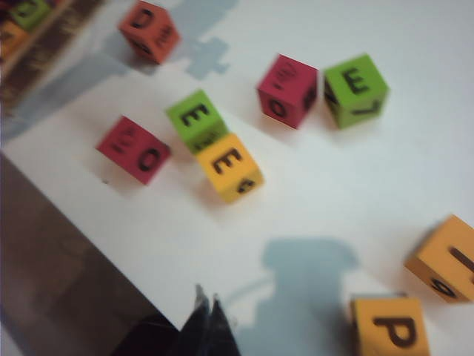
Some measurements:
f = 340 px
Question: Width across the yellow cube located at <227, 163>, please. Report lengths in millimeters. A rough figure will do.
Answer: 48 mm

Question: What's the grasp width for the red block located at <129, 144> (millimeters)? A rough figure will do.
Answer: 49 mm

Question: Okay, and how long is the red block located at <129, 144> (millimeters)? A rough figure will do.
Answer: 70 mm

